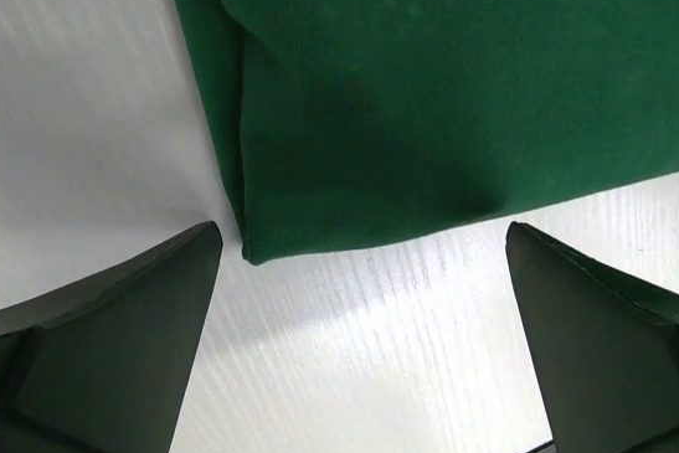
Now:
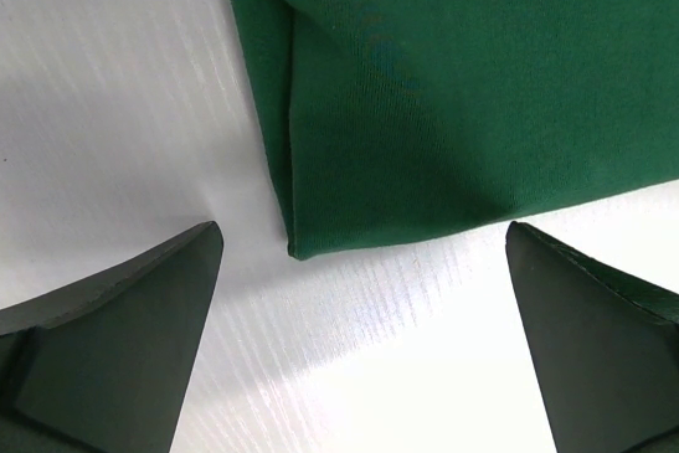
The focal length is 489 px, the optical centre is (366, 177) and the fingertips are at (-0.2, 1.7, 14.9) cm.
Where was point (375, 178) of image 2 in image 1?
[327, 191]
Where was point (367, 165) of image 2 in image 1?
[319, 179]
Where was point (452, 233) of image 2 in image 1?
[404, 241]
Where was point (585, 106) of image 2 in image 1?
[536, 121]
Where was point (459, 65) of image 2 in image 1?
[412, 82]
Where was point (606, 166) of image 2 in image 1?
[554, 177]
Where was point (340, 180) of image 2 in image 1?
[293, 192]
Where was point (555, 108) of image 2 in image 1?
[507, 123]
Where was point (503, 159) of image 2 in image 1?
[454, 173]
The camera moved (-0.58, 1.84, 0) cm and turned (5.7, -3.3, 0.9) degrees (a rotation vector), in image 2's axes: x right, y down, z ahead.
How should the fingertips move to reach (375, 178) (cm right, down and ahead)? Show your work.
Same point in image 1: (327, 191)
Lens distortion: small
Without the rotation = (327, 191) rotated by (-5.7, 3.3, -0.9) degrees = (356, 240)
Disparity in y = 240 - 178 = 62 px
Pixels from centre = 240 - 177 = 63 px
Depth = (focal length × move down - pixels from centre × move ahead) / disparity = (489 × 1.84 - 63 × 0) / 62 = (899.76 - 0) / 62 = 899.76 / 62 = 14.5 cm
Right of the camera = (x - centre x) × depth / focal length = (375 - 366) × 14.5 / 489 = 0.3 cm
Down from the camera = (y - centre y) × depth / focal length = (178 - 177) × 14.5 / 489 = 0.0 cm
From the fingertips = (right, down, depth) - fingertips = (0.3, 0.0, 14.5) - (-0.2, 1.7, 14.9) = (0.5, -1.7, -0.4) cm
Between the fingers? maybe
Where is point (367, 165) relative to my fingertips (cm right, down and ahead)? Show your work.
Same point in image 1: (319, 179)
Lens distortion: small
Without the rotation = (319, 179) rotated by (-5.7, 3.3, -0.9) degrees = (348, 228)
Disparity in y = 228 - 165 = 63 px
Pixels from centre = 228 - 177 = 51 px
Depth = (focal length × move down - pixels from centre × move ahead) / disparity = (489 × 1.84 - 51 × 0) / 63 = (899.76 - 0) / 63 = 899.76 / 63 = 14.3 cm
Right of the camera = (x - centre x) × depth / focal length = (367 - 366) × 14.3 / 489 = 0.0 cm
Down from the camera = (y - centre y) × depth / focal length = (165 - 177) × 14.3 / 489 = -0.4 cm
From the fingertips = (right, down, depth) - fingertips = (0.0, -0.4, 14.3) - (-0.2, 1.7, 14.9) = (0.2, -2.1, -0.6) cm
Between the fingers? no
